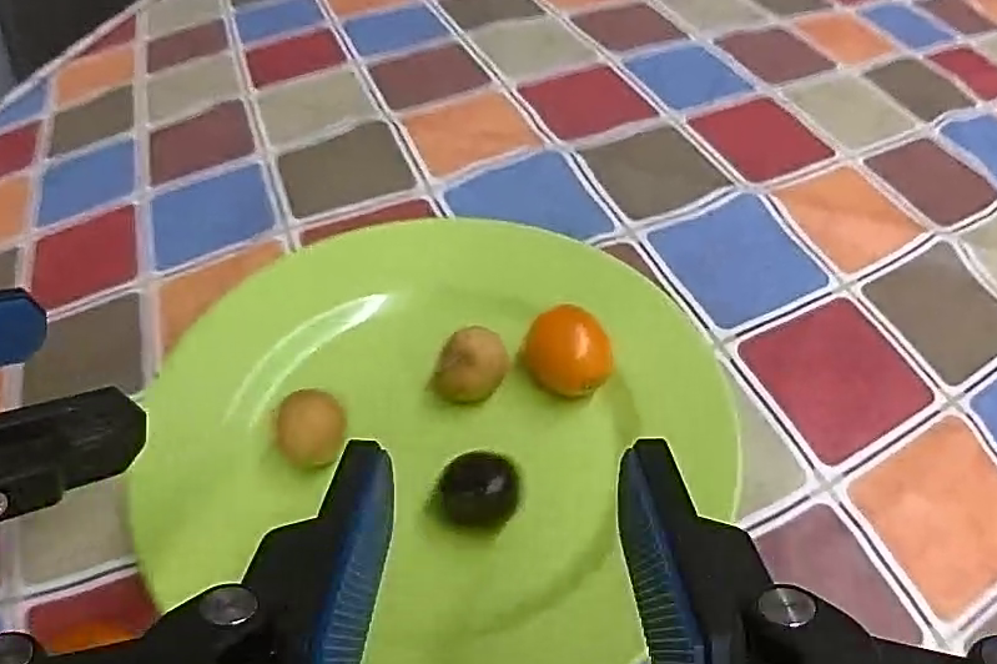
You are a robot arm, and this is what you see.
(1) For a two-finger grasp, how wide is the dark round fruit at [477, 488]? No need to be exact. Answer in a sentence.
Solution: My estimate is 26 millimetres.
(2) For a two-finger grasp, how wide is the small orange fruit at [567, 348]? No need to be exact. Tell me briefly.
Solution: Looks like 33 millimetres.
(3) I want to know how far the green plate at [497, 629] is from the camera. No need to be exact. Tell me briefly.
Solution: Maybe 217 millimetres.
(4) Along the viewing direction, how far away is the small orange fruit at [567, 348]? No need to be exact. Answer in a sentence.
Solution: It's about 276 millimetres away.
